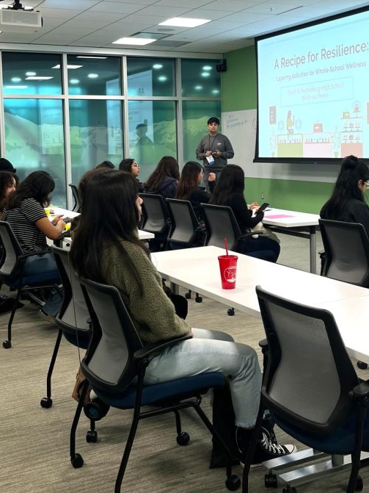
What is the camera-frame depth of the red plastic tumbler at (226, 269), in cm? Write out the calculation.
Edge pixels: (227, 253), (227, 290)
True size parallel to the image plane ≈ 16.1 cm
Apparent size = 290 − 253 = 37 px
Focal length ≈ 620 px
Distance = focal length × true size ÷ apparent size = 620 × 16.1 ÷ 37 = 269.8 cm
